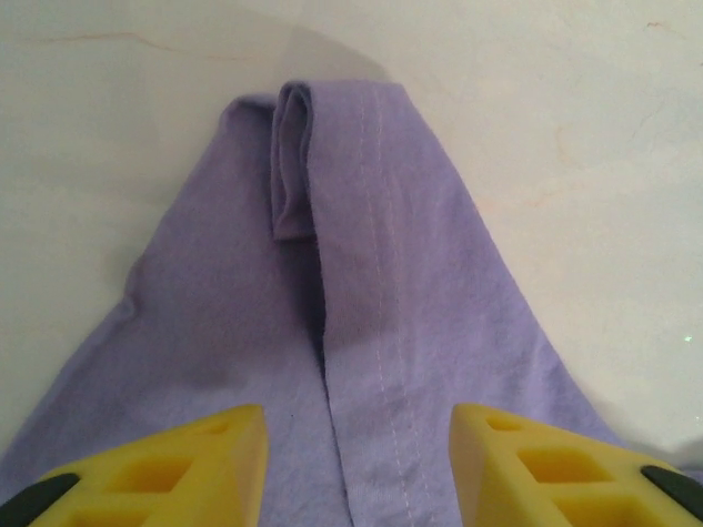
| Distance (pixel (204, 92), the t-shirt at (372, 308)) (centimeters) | 7 |
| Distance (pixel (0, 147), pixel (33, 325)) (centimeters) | 4 |
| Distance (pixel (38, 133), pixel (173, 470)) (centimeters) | 8 |
